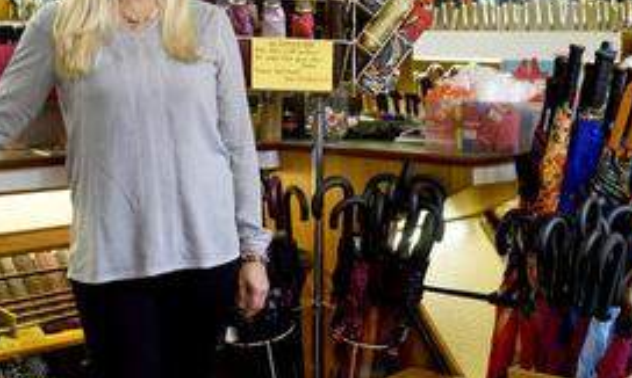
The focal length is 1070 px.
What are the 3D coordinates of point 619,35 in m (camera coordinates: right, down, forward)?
(1.41, -0.72, 4.87)

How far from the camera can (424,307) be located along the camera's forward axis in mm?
3078

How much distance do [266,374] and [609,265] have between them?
1.17 meters

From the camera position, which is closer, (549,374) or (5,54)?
(549,374)

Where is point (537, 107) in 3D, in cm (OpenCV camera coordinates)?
(67, -25, 320)

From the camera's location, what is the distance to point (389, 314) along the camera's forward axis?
281cm

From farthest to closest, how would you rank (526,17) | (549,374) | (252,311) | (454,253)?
(526,17), (454,253), (252,311), (549,374)

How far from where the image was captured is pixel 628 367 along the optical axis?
227 cm

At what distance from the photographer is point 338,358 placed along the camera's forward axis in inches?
120

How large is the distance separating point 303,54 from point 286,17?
23 cm

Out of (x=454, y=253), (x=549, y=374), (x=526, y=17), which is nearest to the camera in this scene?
(x=549, y=374)

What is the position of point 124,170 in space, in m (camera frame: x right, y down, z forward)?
(-0.41, -0.04, 2.44)

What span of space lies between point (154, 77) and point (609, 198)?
108cm

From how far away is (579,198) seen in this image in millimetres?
2500

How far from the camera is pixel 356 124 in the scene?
359 centimetres

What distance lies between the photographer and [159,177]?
2467 millimetres

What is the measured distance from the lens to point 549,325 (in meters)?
2.34

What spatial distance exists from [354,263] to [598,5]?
9.16ft

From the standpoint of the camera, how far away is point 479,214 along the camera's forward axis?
3.37 meters

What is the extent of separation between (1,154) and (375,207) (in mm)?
918

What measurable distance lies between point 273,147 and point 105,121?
0.89 metres

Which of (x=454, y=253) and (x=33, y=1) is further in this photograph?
(x=33, y=1)

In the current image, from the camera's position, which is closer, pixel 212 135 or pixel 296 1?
pixel 212 135
